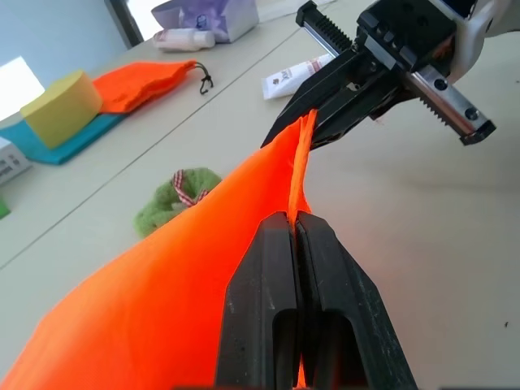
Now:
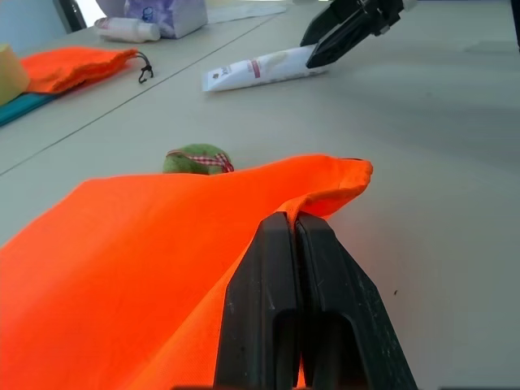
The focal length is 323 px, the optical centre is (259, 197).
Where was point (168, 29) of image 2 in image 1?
[222, 34]
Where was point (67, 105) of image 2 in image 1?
[138, 122]
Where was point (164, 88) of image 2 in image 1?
[226, 98]
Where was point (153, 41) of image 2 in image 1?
[209, 48]
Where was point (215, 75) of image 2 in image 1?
[275, 81]
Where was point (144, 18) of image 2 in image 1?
[198, 26]
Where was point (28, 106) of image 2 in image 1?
[104, 127]
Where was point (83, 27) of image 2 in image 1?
[140, 39]
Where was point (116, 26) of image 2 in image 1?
[173, 37]
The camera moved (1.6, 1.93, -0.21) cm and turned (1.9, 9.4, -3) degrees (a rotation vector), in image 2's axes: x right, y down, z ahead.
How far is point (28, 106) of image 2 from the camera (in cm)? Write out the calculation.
In image 1: (104, 127)
Lens distortion: small
Without the rotation = (104, 127) rotated by (-1.9, -9.4, 3) degrees = (38, 122)
Parallax in y = 122 - 106 = 16 px
Pixels from centre = 122 - 197 = -75 px
Depth = (focal length · move down - pixels from centre · move ahead) / parallax = (323 · 1.93 - (-75) · (-0.21)) / 16 = (623.39 - 15.75) / 16 = 607.64 / 16 = 38.0 cm
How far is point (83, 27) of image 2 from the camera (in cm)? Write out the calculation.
In image 1: (140, 39)
Lens distortion: small
Without the rotation = (140, 39) rotated by (-1.9, -9.4, 3) degrees = (87, 33)
Parallax in y = 33 - 27 = 6 px, too small to triangulate
Depth by eye ≈ 90.1 cm
